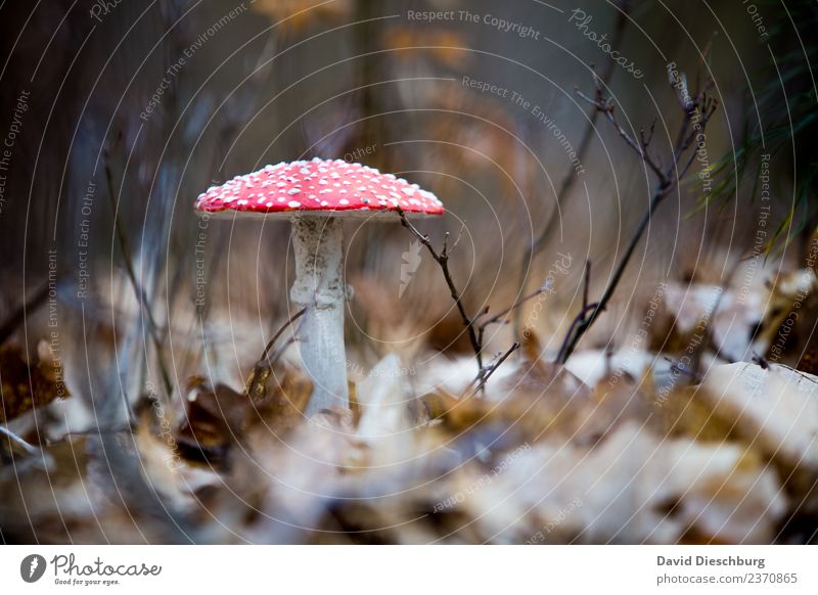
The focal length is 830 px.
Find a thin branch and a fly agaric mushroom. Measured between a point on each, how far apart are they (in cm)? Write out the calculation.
Thin branch: at (662, 189), depth ≈ 40.0 cm
Fly agaric mushroom: at (320, 244), depth ≈ 38.8 cm
Gap across the image ≈ 16.7 cm
Depth gap = 40.0 − 38.8 = 1.2 cm
Distance = √(gap across the image² + depth gap²) = √(16.7² + 1.2²) = 16.7 cm
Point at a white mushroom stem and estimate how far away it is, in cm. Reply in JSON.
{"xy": [322, 307], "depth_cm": 39.3}
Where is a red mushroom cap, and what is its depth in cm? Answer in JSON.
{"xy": [318, 190], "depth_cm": 35.4}
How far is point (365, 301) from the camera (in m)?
0.405
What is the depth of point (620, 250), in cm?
40.5
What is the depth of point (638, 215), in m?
0.403
